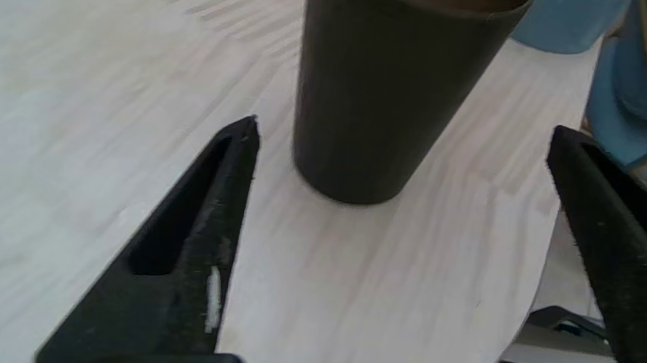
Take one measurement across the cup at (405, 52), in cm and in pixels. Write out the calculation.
True size ≈ 7.0 cm
Endpoints: (301, 39), (489, 63)
Apparent size = √((489 − 301)² + (63 − 39)²) = 190 px
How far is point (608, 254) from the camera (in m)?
0.10
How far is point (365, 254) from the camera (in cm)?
21.8
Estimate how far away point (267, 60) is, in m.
0.29
